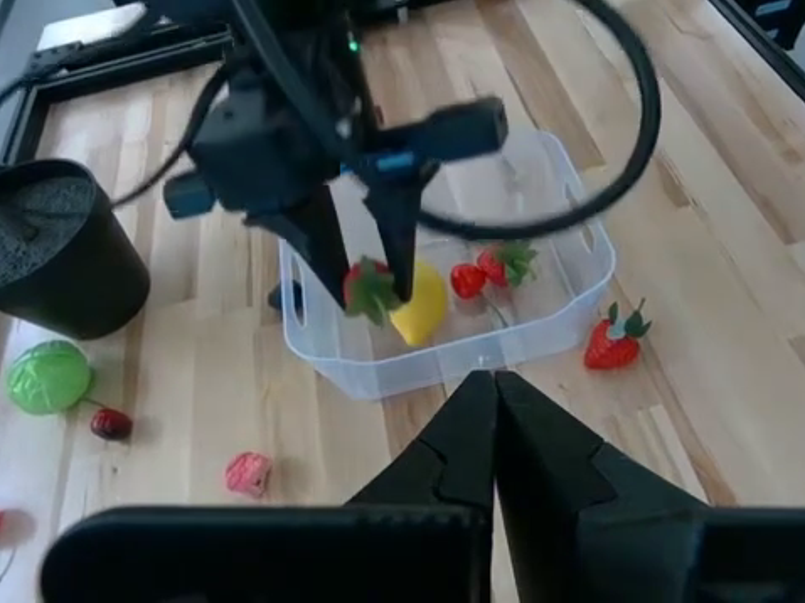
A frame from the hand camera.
Query: Left/right offset of the strawberry at pixel 618,334 with respect to the end effector?
Result: Lining my fingers up with the strawberry at pixel 618,334 takes a sideways move of 97 mm to the right.
Query: In the approach direction, what's the distance between the fingertips and the strawberry at pixel 618,334?
Result: In the gripper's forward direction, the gap from the tips to the strawberry at pixel 618,334 measures 230 mm.
